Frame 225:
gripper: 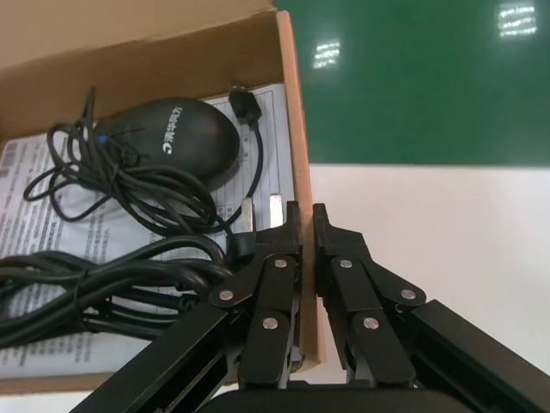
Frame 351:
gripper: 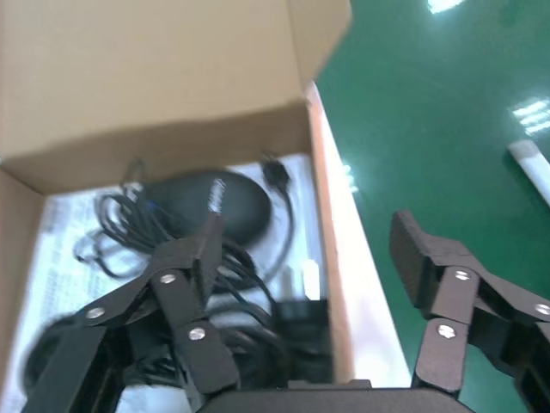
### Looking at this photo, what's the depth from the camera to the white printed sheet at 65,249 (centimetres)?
28.5 centimetres.

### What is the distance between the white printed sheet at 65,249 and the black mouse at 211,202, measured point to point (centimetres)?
12.8 centimetres.

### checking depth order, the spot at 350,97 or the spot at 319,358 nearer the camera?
The spot at 319,358.

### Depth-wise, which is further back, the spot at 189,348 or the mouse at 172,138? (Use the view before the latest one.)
The mouse at 172,138.

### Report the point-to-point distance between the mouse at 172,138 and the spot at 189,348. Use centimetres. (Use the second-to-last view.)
15.2 centimetres.

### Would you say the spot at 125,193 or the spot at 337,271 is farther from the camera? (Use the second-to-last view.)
The spot at 125,193.

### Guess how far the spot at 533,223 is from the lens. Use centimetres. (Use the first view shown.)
24.4 centimetres.

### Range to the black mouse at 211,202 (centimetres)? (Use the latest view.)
24.6 centimetres.

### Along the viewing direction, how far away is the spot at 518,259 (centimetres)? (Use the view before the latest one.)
24.0 centimetres.

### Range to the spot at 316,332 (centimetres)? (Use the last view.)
21.4 centimetres.

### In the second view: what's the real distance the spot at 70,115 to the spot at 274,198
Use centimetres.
15.8 centimetres.

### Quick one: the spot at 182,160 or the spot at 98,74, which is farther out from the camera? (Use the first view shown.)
The spot at 98,74.

